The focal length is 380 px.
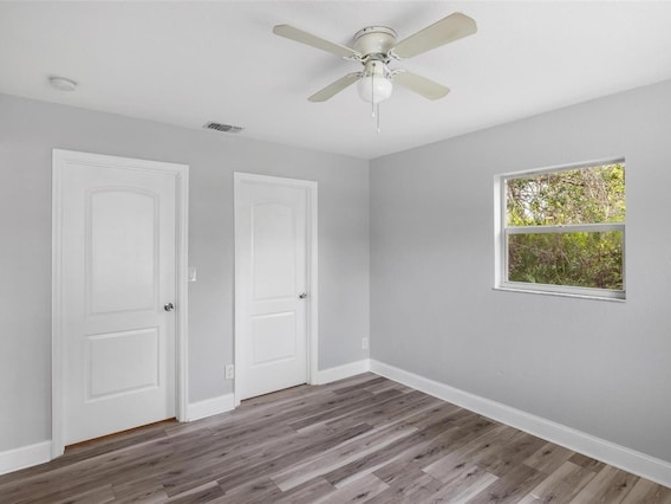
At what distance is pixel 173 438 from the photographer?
9.59 feet

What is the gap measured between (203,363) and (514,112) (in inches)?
126

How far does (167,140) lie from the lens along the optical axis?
3.12 meters

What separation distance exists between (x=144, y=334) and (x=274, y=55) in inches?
91.7

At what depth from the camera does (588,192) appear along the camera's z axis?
107 inches

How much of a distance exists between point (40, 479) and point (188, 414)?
0.99m

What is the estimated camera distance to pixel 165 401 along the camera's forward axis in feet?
10.5

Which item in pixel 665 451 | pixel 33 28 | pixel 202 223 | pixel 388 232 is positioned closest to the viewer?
pixel 33 28

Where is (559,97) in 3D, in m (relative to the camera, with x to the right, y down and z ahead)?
(1.51, -1.04, 2.55)

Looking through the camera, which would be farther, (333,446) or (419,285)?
(419,285)

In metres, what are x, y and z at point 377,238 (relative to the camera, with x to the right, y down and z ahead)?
(0.48, -0.15, 4.31)

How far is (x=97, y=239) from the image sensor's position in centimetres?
287

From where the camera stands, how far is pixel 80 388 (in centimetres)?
282

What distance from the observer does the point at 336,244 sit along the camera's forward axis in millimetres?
4157

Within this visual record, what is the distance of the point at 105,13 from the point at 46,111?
1373mm

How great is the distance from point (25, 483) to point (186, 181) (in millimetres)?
2252

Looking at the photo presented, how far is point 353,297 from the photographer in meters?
4.31

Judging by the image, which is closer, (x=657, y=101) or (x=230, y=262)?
(x=657, y=101)

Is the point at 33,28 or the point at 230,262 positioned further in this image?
the point at 230,262

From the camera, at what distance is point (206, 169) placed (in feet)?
10.9

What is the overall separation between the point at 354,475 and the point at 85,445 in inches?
77.8

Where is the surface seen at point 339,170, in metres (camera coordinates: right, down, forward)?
(0.05, -0.88, 4.17)

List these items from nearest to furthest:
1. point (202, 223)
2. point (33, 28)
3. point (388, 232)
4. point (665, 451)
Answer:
point (33, 28) → point (665, 451) → point (202, 223) → point (388, 232)
